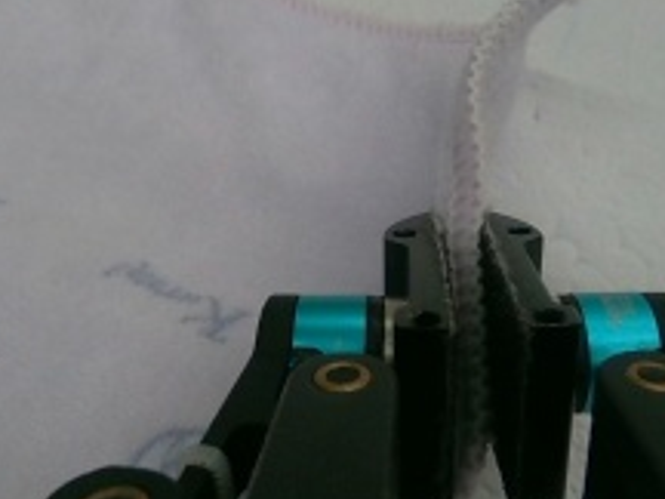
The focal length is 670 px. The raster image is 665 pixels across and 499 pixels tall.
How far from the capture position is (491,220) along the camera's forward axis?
0.103 metres

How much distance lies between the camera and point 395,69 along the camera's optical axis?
0.490 ft

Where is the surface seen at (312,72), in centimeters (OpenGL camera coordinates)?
(-0.4, 4.0, -15.1)

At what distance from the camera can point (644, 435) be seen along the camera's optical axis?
58 mm

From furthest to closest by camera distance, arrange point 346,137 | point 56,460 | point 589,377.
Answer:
1. point 346,137
2. point 56,460
3. point 589,377

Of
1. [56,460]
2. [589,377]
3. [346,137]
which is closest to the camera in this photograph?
[589,377]

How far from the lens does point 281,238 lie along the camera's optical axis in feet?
0.434

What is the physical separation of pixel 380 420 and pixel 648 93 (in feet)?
0.361

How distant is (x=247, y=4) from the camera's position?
0.164 meters

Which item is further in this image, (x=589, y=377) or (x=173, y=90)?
(x=173, y=90)

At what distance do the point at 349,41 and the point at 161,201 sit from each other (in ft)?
0.186

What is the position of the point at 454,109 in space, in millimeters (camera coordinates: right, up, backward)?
(26, 29, -138)

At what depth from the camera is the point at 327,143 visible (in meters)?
0.142

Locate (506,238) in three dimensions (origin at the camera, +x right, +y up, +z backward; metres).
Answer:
(0.025, 0.002, -0.094)

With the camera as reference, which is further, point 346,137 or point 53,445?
point 346,137

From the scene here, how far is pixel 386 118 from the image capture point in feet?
0.470

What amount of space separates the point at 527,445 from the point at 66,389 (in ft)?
0.276

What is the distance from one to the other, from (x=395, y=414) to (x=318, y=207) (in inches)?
2.94

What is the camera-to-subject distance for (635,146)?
0.435 ft

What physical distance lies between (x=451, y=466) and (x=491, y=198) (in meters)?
0.055

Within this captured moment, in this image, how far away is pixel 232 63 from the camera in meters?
0.155

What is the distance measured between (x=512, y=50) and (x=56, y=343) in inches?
4.37
